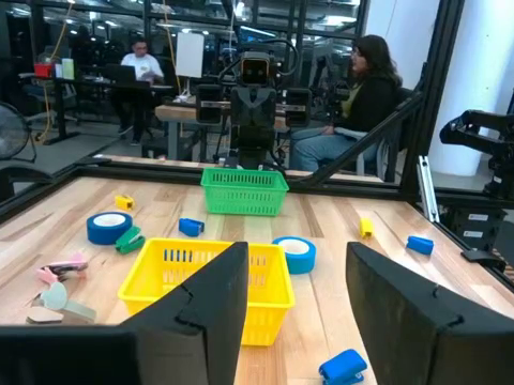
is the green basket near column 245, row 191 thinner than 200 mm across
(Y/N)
Y
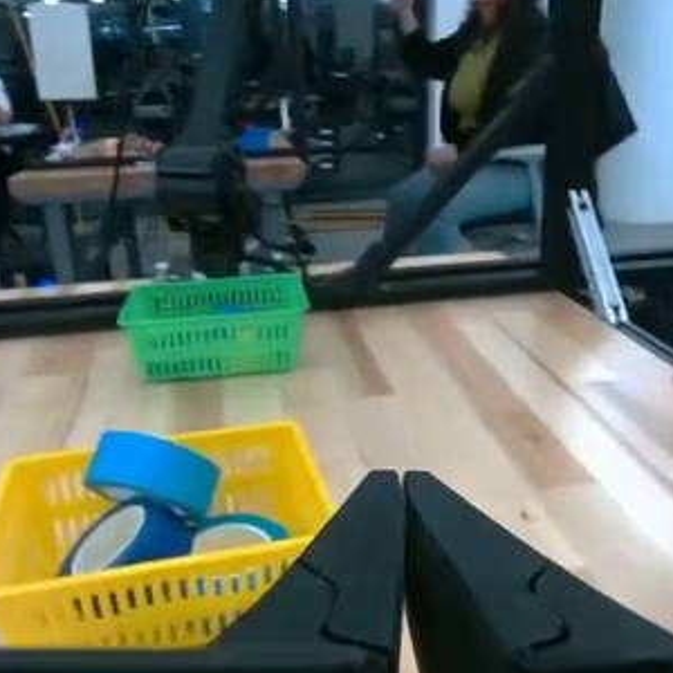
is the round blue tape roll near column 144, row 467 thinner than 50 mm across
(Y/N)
Y
